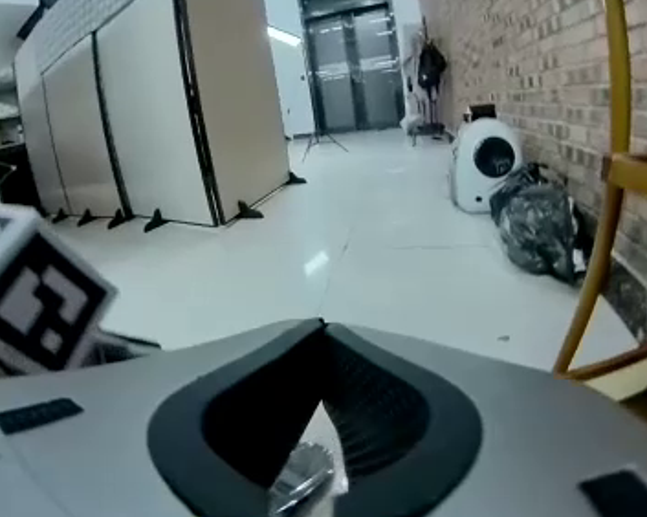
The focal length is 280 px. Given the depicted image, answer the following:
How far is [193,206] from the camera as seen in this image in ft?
4.477

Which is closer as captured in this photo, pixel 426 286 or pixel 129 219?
pixel 426 286

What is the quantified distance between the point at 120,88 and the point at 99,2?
0.621 meters

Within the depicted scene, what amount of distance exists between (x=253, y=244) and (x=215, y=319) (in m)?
0.463

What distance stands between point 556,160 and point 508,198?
0.283m

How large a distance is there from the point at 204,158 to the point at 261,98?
67.2 cm

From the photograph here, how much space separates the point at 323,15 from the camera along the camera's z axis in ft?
13.143

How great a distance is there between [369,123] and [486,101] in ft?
13.081

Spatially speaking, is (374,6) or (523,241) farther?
(374,6)

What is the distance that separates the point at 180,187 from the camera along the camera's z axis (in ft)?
4.412

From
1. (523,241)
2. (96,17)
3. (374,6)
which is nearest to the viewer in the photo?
(523,241)

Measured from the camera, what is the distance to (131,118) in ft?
4.164

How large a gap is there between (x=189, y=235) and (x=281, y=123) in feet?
3.491

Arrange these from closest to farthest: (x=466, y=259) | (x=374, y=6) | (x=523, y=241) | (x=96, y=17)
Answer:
1. (x=523, y=241)
2. (x=466, y=259)
3. (x=96, y=17)
4. (x=374, y=6)

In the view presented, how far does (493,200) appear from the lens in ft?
2.966

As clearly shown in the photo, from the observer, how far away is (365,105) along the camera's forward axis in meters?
4.841

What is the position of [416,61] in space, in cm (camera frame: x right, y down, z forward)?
(108.0, -215.2, 247.4)

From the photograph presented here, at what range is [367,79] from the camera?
4.549m

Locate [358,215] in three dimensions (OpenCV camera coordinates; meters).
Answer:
(0.171, -0.207, 1.340)

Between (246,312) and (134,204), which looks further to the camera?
(134,204)

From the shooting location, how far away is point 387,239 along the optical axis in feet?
3.542

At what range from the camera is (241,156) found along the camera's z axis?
1.440 metres

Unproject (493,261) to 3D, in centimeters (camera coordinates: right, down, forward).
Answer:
(55.4, 3.1, 83.7)
